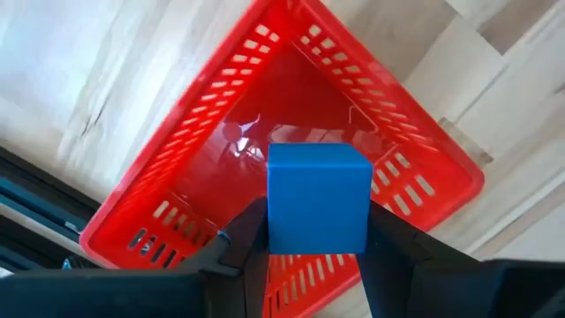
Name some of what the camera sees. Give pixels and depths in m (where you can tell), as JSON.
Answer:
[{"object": "blue cube", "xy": [319, 198], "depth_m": 0.084}, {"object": "red bin", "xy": [177, 159]}]

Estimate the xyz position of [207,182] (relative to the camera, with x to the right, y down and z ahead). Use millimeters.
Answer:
(-49, 13, 179)

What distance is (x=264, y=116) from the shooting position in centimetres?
16.2

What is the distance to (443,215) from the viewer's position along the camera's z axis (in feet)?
0.388

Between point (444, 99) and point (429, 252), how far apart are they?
0.119m

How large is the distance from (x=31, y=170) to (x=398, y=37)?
0.748 ft

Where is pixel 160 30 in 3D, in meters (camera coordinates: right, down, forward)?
(-0.064, -0.068, 0.147)

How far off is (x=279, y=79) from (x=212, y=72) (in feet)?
0.189

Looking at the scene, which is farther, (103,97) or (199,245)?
(199,245)

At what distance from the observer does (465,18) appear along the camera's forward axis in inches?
5.51

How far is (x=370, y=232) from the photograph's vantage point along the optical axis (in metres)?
0.083

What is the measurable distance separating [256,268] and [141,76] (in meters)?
0.131

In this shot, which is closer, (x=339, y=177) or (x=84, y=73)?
(x=339, y=177)

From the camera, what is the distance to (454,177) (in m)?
0.119

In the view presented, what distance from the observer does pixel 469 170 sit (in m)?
0.111

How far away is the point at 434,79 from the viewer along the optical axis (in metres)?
0.151

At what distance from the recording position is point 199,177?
178mm

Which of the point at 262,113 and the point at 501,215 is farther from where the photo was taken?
the point at 501,215
